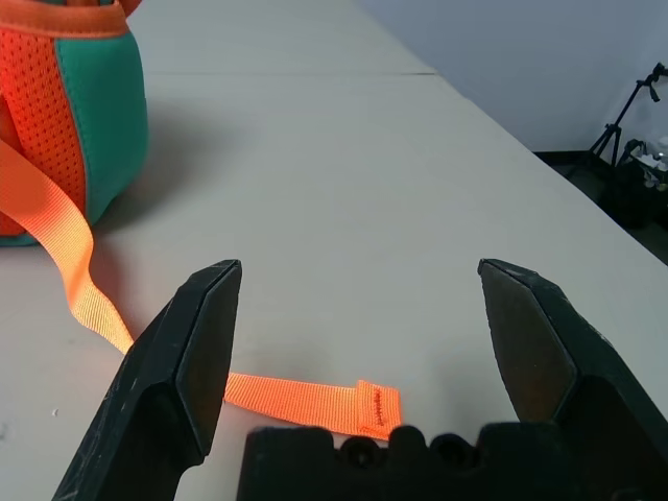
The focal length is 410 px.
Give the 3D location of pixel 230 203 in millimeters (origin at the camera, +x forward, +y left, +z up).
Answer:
(265, 63, 30)

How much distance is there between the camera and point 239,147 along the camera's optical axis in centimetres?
32.4

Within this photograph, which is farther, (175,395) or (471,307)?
(471,307)

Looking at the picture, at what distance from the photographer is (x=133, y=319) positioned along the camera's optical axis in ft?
0.621

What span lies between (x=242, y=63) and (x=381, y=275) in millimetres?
365

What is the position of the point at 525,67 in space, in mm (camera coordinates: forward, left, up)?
(1674, -813, 748)

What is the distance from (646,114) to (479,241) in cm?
214.1

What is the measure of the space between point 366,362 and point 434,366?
31 millimetres

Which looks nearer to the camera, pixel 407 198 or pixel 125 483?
pixel 125 483

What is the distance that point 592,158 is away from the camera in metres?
2.075

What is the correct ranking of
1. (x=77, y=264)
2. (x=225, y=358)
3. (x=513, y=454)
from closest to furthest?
(x=513, y=454)
(x=225, y=358)
(x=77, y=264)

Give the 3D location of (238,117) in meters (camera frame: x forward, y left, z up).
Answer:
(0.364, 0.079, 0.117)

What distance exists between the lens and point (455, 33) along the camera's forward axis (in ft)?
4.932

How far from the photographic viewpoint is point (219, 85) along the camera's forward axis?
0.418 m

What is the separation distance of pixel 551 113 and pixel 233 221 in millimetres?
2030

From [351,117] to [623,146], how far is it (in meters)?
2.120

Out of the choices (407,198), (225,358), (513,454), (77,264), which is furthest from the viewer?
(407,198)

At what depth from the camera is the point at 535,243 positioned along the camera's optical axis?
262mm

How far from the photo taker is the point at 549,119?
1.885 metres

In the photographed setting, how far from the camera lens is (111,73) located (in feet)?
0.688

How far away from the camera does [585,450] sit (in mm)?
77

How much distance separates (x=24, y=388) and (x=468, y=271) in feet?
0.707

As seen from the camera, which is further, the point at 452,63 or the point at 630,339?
the point at 452,63
